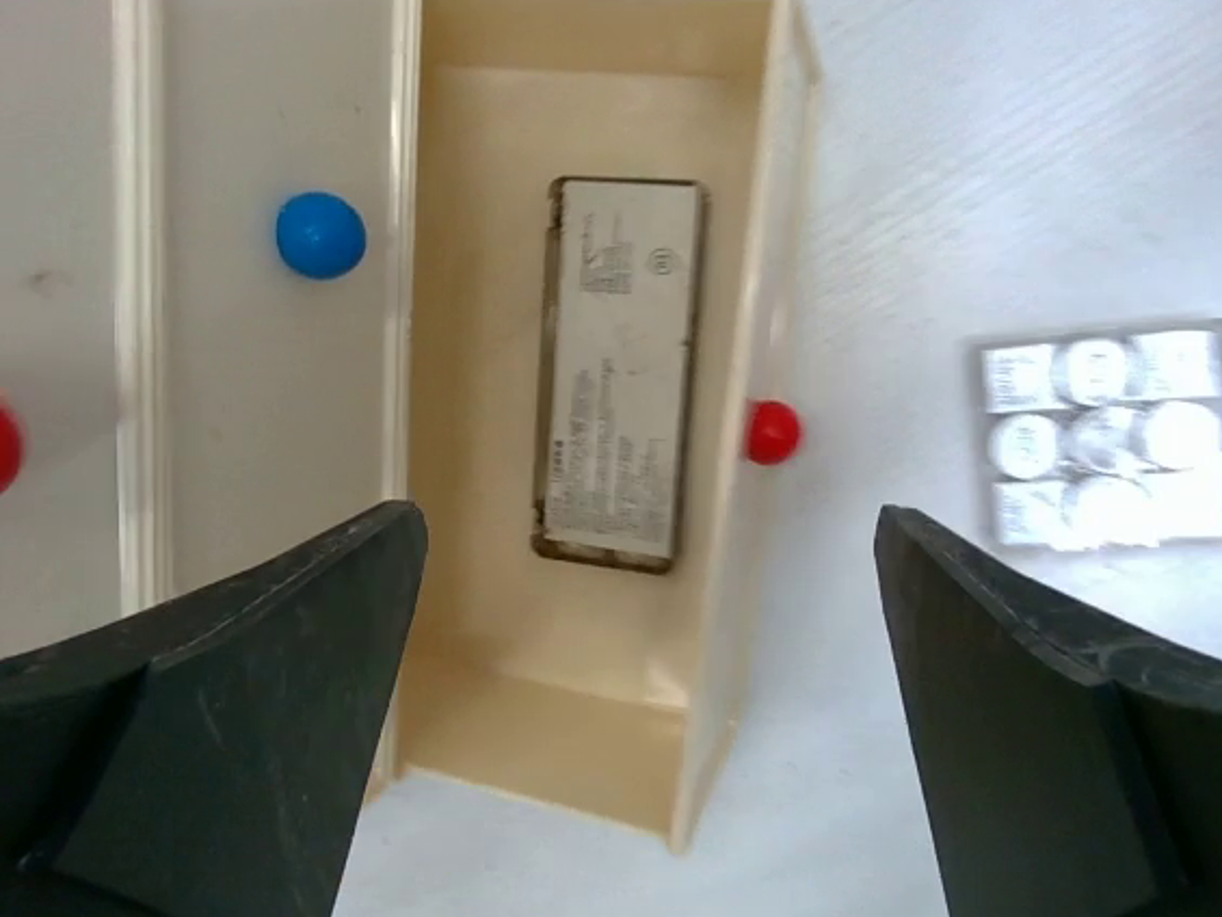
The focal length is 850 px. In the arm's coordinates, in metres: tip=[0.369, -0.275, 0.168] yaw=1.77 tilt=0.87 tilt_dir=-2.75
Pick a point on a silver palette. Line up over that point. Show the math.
Silver palette: at (1112, 448)
Going straight down, the gripper lands at: (718, 487)
Error right in the picture: about 0.108 m
Error up in the picture: about 0.009 m
Picture right, in the arm's axes = (cos(yaw), sin(yaw)) = (cos(1.77), sin(1.77)) = (-0.198, 0.980)
Picture up, in the arm's axes = (-sin(yaw), cos(yaw)) = (-0.980, -0.198)
Move = error right * picture right + error up * picture up = 0.108 * (-0.198, 0.980) + 0.009 * (-0.980, -0.198) = (-0.030, 0.104) m
Target = tip + move = (0.369, -0.275) + (-0.030, 0.104) = (0.339, -0.171) m
Length of the move = sqrt((-0.030)^2 + 0.104^2) = 0.108 m
Already lined up (within 0.02 m)? 0.108 >= 0.02, so no
